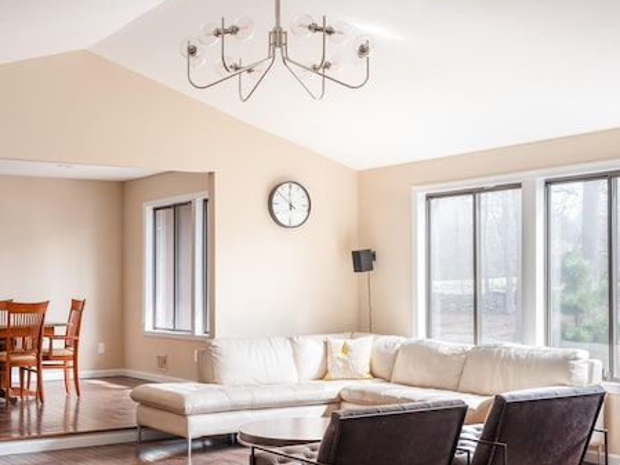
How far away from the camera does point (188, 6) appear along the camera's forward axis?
239 inches

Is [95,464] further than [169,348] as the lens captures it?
No

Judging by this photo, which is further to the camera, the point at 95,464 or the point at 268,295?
the point at 268,295

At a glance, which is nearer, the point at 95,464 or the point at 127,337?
the point at 95,464

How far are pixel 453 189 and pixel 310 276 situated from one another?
5.46 feet

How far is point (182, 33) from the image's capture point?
6.58 meters

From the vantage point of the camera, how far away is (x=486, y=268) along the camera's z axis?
7.46 meters

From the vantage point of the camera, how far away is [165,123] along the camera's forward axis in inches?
299

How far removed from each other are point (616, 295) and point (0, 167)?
676 cm

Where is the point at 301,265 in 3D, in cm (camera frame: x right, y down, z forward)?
(-8, 33, 834)

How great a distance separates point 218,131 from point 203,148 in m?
0.23

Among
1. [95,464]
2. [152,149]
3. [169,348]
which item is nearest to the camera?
[95,464]

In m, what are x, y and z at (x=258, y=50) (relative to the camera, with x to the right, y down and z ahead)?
(-0.39, -1.40, 6.61)

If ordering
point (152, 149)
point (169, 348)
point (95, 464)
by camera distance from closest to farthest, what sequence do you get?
point (95, 464) → point (152, 149) → point (169, 348)

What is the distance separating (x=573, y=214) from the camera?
6796 mm

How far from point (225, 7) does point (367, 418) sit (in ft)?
11.1

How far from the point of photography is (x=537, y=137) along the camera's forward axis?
22.5 feet

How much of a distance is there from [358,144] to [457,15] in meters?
2.73

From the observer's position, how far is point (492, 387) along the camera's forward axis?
654cm

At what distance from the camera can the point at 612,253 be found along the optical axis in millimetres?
6469

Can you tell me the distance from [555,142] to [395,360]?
7.55ft

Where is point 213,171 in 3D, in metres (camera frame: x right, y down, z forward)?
(-0.90, -0.56, 7.89)

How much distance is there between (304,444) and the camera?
16.6ft
